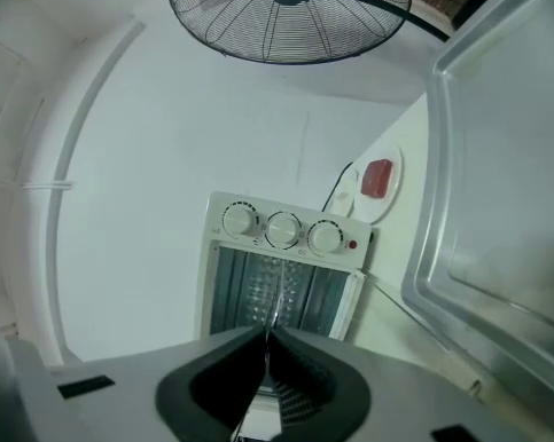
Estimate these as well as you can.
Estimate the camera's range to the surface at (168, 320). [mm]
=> 502 mm
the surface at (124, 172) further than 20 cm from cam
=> Yes
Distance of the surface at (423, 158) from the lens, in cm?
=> 18.5 cm
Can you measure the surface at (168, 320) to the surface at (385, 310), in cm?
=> 67.5 cm
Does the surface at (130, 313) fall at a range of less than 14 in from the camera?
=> No
